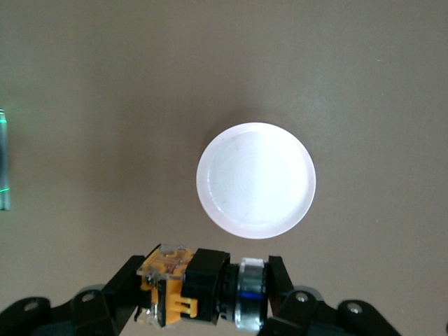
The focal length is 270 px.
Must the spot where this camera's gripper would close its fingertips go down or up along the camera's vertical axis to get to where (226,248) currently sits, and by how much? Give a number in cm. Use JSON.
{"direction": "down", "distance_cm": 7.8}

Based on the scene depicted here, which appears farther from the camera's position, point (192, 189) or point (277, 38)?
point (192, 189)

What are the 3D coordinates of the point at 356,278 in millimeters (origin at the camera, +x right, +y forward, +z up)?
(214, 442, -181)

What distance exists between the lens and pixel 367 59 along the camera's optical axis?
387 mm

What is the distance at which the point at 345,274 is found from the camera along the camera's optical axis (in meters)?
0.443

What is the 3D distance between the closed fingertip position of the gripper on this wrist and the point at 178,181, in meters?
0.309

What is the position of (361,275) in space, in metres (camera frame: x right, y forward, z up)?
(0.222, 0.440, -0.174)

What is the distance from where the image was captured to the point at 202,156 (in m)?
0.432

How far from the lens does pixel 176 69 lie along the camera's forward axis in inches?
17.02

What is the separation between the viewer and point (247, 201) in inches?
17.57

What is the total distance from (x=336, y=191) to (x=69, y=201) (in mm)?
473

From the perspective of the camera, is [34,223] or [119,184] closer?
[119,184]

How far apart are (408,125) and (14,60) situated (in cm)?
65.9

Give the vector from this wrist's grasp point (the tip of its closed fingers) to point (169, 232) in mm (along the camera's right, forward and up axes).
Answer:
(-88, 317, -52)

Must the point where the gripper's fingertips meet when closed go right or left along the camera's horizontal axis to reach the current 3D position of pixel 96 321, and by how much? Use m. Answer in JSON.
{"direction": "left", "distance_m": 0.034}

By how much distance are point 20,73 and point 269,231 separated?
0.514 m

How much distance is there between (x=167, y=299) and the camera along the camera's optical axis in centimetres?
12.9

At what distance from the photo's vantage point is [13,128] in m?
0.499

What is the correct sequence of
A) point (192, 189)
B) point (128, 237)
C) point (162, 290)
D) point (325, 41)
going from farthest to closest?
point (128, 237) > point (192, 189) > point (325, 41) > point (162, 290)

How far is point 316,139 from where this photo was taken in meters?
0.416

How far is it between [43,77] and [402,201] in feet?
2.065

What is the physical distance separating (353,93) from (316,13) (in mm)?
127

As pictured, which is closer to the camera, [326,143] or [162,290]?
[162,290]

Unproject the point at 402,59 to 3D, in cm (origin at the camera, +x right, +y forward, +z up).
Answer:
(25.1, 38.0, 15.6)

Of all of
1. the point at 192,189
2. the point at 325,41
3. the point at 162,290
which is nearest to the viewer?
the point at 162,290

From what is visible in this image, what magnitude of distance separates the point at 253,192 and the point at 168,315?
0.322 metres

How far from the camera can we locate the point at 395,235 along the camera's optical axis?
1.381 ft
